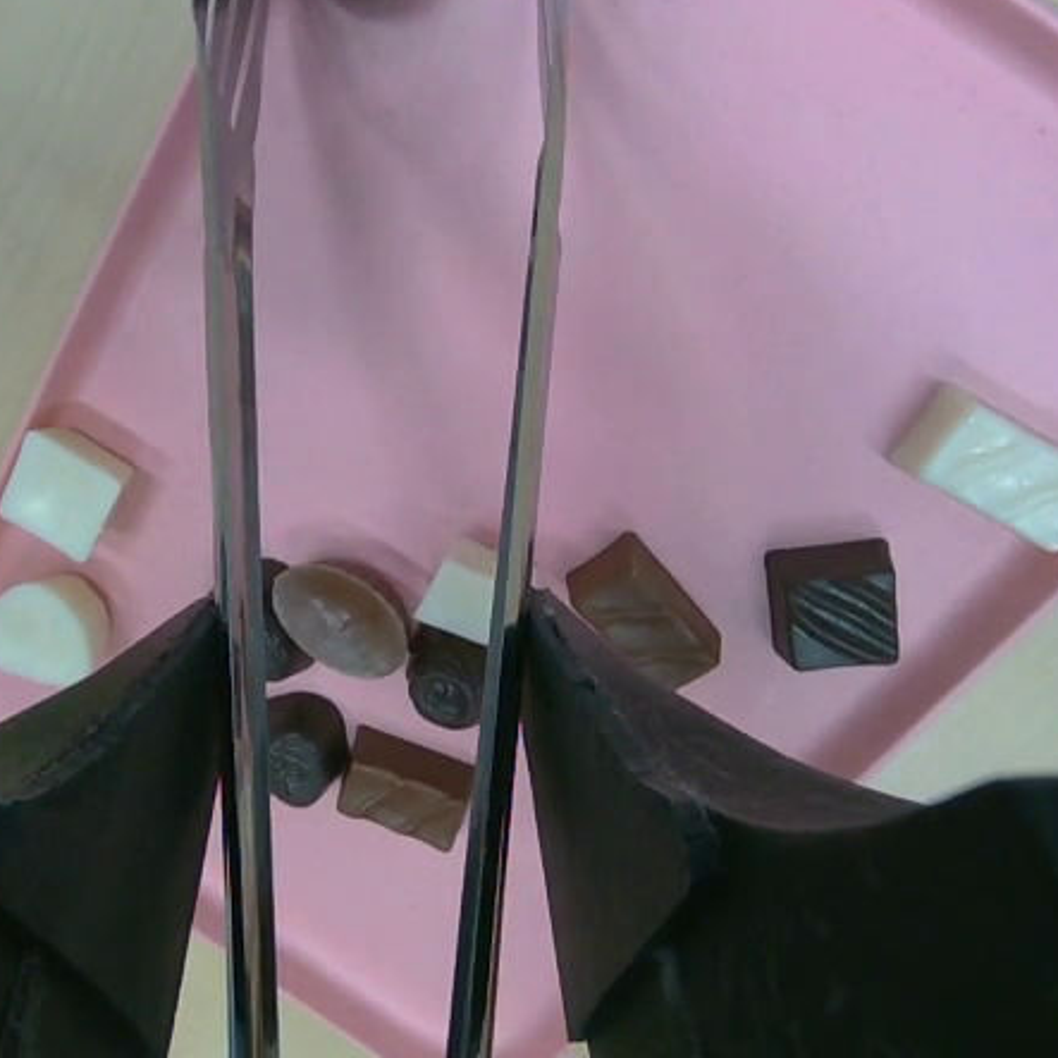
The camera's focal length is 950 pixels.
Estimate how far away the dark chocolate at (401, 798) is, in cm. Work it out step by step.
Actual size ≈ 2.2 cm
Opposite edges: (391, 829), (420, 748)
Size in the image = √((420 − 391)² + (829 − 748)²) = 86 px
Depth = focal length × actual size ÷ size in the image = 950 × 2.2 ÷ 86 = 24.3 cm
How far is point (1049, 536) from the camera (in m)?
0.188
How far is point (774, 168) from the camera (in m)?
0.190
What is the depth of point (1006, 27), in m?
0.174
